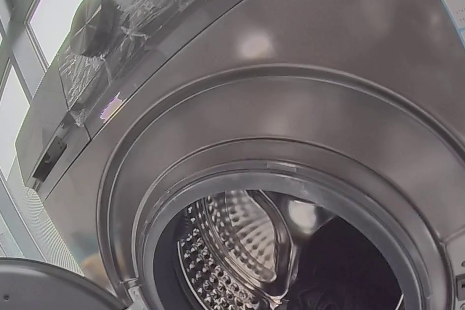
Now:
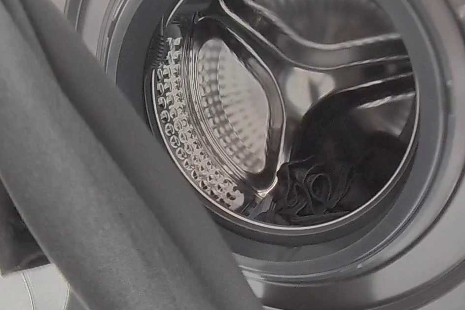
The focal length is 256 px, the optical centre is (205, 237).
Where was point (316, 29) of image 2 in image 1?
hidden
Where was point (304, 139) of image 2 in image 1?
[309, 255]
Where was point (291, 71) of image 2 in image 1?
[293, 199]
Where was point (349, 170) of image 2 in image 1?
[354, 289]
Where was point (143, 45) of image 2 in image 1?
[172, 230]
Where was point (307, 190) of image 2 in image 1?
out of view
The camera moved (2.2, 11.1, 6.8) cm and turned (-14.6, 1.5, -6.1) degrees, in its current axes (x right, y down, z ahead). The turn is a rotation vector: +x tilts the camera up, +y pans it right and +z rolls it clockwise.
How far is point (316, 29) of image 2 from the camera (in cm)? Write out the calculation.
In image 1: hidden, so can't triangulate
Depth ~ 32.0 cm
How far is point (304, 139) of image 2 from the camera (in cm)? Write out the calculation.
In image 1: (309, 255)
Lens distortion: too large to triangulate
Depth ~ 42.4 cm
